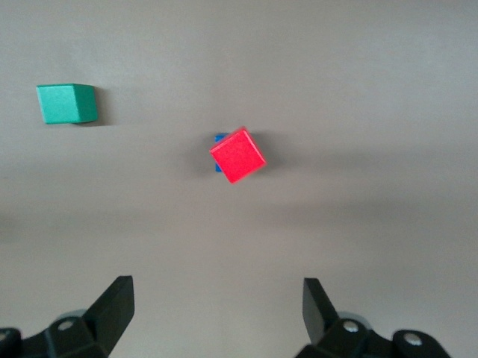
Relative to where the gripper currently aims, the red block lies 0.9 cm right and 6.7 cm up.
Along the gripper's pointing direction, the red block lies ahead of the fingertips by 18.6 cm.
